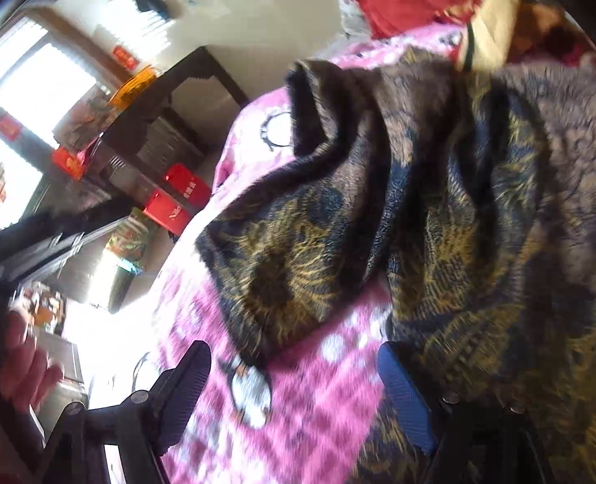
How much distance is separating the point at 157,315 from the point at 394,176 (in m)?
0.226

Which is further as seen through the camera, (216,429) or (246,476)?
(216,429)

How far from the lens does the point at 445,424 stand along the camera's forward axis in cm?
5.0

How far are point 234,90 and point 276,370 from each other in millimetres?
1715

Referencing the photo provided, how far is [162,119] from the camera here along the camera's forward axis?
175.5cm

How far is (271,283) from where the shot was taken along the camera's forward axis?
143 mm

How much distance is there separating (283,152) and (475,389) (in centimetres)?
24.8

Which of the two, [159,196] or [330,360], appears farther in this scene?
[159,196]

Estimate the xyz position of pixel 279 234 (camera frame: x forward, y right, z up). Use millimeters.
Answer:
(151, -11, 4)

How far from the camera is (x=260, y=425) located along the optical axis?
0.117 m

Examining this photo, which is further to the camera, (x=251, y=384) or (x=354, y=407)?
(x=251, y=384)

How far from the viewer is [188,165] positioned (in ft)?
6.666

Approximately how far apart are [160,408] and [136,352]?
0.184m

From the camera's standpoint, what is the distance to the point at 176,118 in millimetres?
1823

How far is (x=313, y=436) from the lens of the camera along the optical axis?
0.339 feet

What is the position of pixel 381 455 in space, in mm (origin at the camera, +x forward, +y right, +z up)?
(78, 39, -92)

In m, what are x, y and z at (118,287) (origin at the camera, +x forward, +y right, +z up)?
(1.456, -1.259, -0.277)

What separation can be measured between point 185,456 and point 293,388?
0.338 ft

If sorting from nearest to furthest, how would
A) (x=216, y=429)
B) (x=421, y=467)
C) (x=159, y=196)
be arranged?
(x=421, y=467) → (x=216, y=429) → (x=159, y=196)

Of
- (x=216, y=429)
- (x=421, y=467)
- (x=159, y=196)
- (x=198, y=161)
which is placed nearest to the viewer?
(x=421, y=467)

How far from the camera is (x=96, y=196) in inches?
57.08

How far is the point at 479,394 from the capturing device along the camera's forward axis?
2.86 inches
